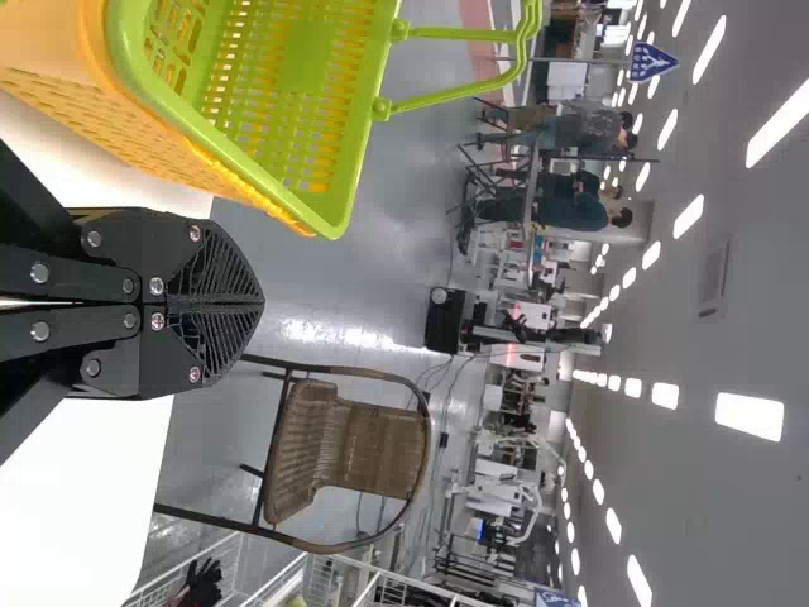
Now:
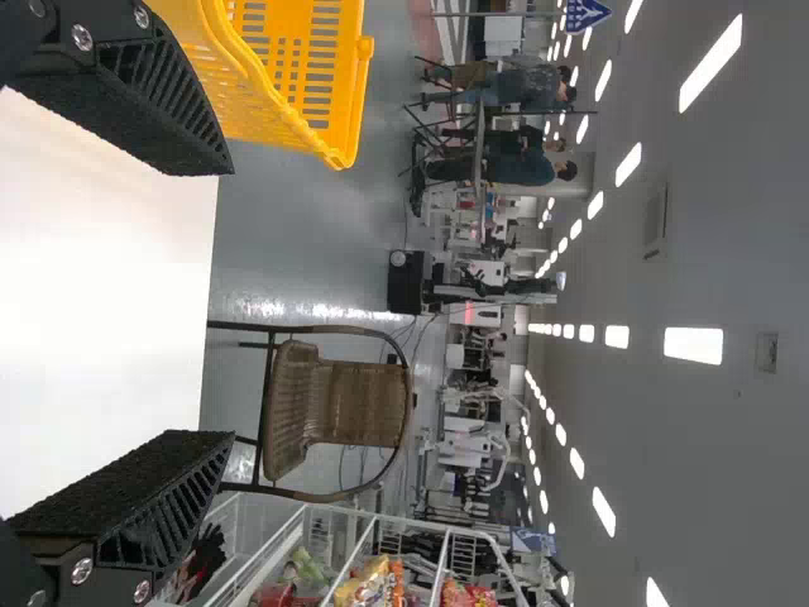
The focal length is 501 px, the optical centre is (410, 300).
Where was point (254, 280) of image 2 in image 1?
[285, 309]
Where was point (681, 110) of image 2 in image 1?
[748, 165]
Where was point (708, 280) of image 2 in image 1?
[769, 346]
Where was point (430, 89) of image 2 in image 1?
[486, 129]
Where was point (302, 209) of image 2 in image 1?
[342, 241]
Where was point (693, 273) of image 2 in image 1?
[752, 337]
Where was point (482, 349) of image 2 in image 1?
[522, 393]
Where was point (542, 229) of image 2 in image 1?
[595, 274]
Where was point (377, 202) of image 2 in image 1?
[422, 238]
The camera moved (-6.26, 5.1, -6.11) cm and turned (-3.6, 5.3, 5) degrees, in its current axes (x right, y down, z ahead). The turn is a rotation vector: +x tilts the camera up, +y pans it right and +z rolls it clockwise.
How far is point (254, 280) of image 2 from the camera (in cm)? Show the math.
In image 1: (285, 309)
Lens distortion: small
Corrected for the turn = (285, 309) rotated by (3.6, -5.3, -5) degrees = (234, 291)
Disparity in x = 234 − 254 = -20 px
Pixels from centre = 234 − 410 = -176 px
Depth = (focal length × move right − pixels from centre × move ahead) / disparity = (501 × (-6.26) − (-176) × (-6.11)) / (-20) = (-3136.26 − 1075.36) / (-20) = -4211.62 / (-20) = 210.6 cm
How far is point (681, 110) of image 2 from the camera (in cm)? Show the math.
In image 1: (748, 165)
Lens distortion: small
Corrected for the turn = (748, 165) rotated by (3.6, -5.3, -5) degrees = (677, 113)
Disparity in x = 677 − 681 = -4 px, too small to triangulate
Estimated depth ≈ 477.1 cm
